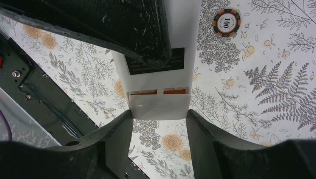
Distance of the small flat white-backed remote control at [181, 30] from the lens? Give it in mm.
91 millimeters
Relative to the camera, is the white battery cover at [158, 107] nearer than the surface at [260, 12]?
yes
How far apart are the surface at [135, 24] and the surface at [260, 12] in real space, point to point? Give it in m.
0.239 meters
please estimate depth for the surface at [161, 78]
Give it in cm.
11.4 centimeters
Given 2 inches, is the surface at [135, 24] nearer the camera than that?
no
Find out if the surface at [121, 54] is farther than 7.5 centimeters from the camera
yes
